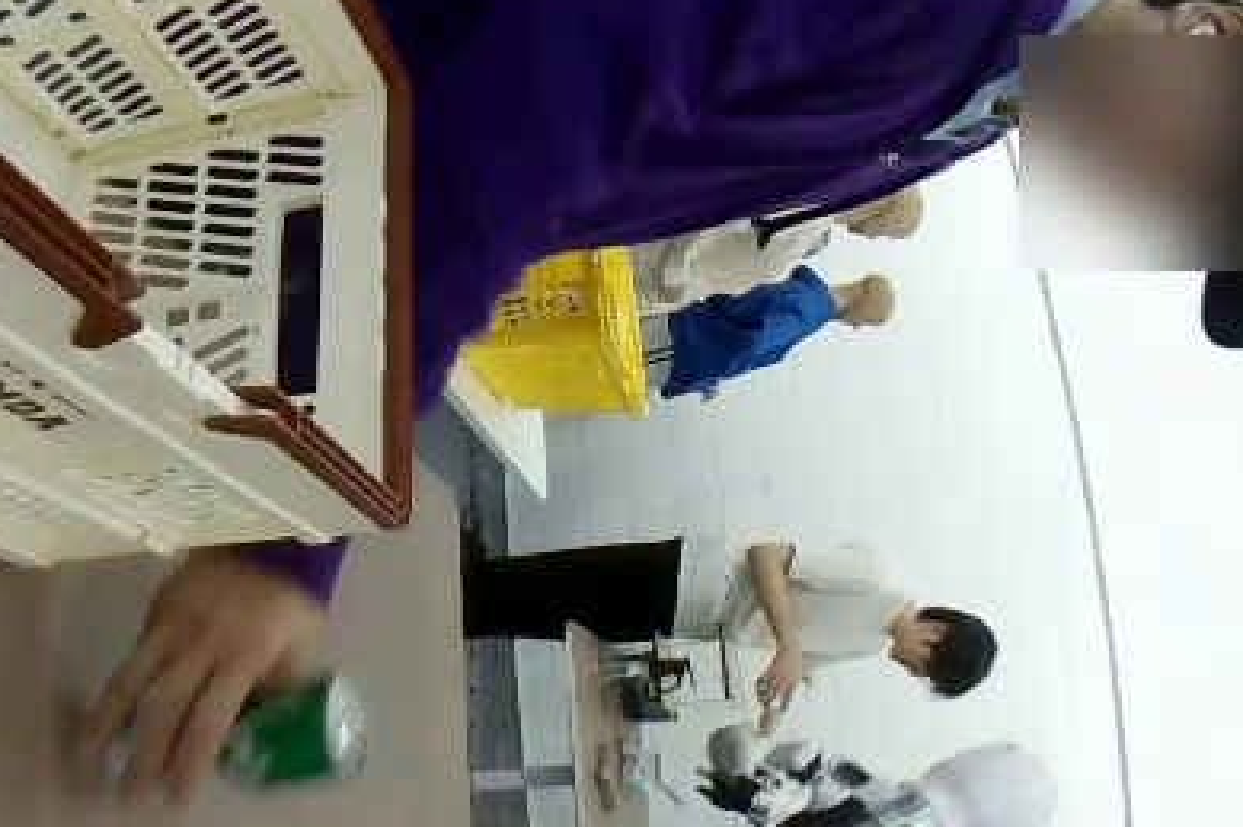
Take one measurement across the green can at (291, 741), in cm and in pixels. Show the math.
Actual size ≈ 4.4 cm
Edges: (284, 690), (297, 782)
Apparent size = √((297 - 284)² + (782 - 690)²) = 93 px
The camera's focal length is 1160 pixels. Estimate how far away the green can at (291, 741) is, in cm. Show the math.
Distance = focal length · actual size / apparent size = 1160 · 4.4 / 93 = 54.9 cm
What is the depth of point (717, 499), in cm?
345.8
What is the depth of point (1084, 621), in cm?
307.2
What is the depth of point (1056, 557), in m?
3.114
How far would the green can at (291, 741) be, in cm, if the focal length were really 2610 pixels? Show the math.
Distance = focal length · actual size / apparent size = 2610 · 4.4 / 93 = 123.5 cm
